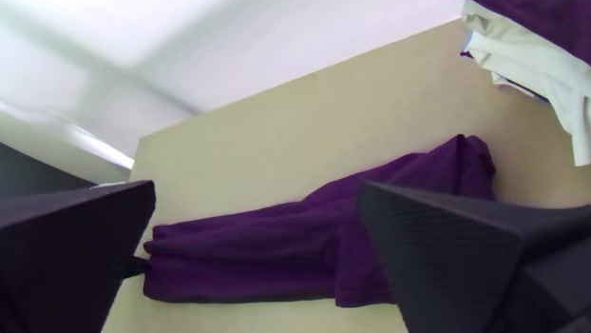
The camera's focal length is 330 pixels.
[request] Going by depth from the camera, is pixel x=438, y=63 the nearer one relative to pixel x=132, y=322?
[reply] yes
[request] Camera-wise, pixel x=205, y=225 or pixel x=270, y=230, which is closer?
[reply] pixel x=270, y=230
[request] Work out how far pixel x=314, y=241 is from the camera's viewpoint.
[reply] roughly 15.8in
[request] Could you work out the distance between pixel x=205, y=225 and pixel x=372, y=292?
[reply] roughly 13.3in
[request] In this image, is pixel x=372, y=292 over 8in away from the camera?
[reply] yes
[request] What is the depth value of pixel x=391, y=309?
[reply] roughly 13.5in
